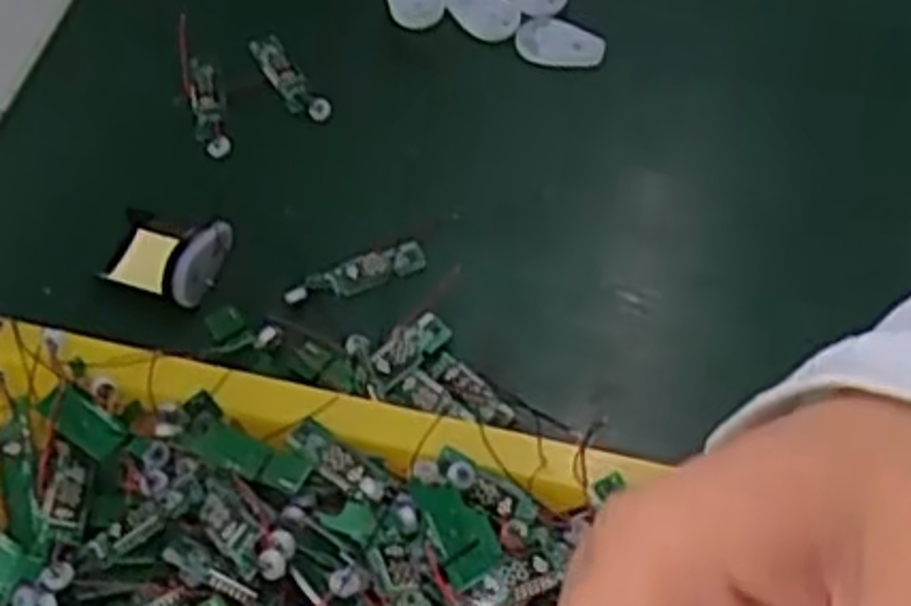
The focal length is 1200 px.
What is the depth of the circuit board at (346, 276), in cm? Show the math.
Endpoints: (284, 301), (424, 251)
Real size ≈ 5.3 cm
Size in pixels = √((424 - 284)² + (301 - 251)²) = 149 px
Distance = focal length × real size / size in pixels = 1200 × 5.3 / 149 = 42.7 cm
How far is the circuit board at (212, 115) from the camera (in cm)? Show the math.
Endpoints: (194, 57), (220, 161)
Real size ≈ 4.2 cm
Size in pixels = √((220 - 194)² + (161 - 57)²) = 107 px
Distance = focal length × real size / size in pixels = 1200 × 4.2 / 107 = 47.1 cm
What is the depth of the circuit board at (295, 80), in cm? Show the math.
Endpoints: (255, 40), (324, 123)
Real size ≈ 4.3 cm
Size in pixels = √((324 - 255)² + (123 - 40)²) = 108 px
Distance = focal length × real size / size in pixels = 1200 × 4.3 / 108 = 47.8 cm
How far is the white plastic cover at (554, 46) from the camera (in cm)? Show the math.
Endpoints: (513, 37), (606, 50)
Real size ≈ 3.7 cm
Size in pixels = √((606 - 513)² + (50 - 37)²) = 94 px
Distance = focal length × real size / size in pixels = 1200 × 3.7 / 94 = 47.2 cm
